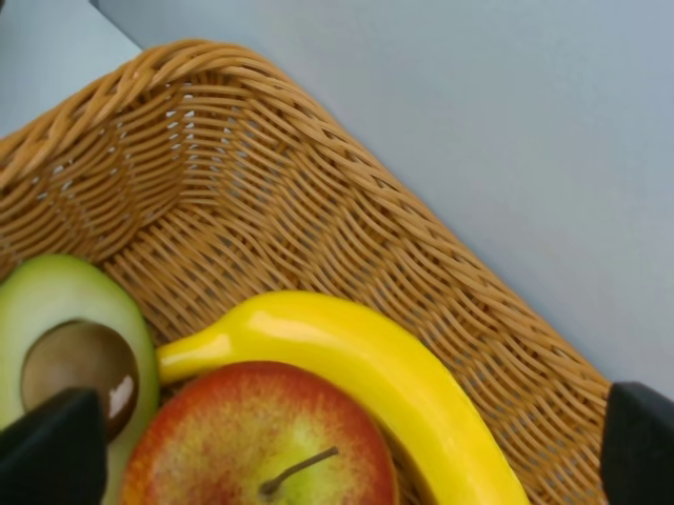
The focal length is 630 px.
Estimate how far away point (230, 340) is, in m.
0.22
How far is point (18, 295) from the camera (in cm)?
18.1
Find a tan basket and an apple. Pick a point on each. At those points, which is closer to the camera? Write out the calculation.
Tan basket: at (193, 174), depth ≈ 24.4 cm
Apple: at (258, 431), depth ≈ 16.7 cm
Compare the depths: 16.7 < 24.4
Closer: apple
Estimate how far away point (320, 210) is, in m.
0.24
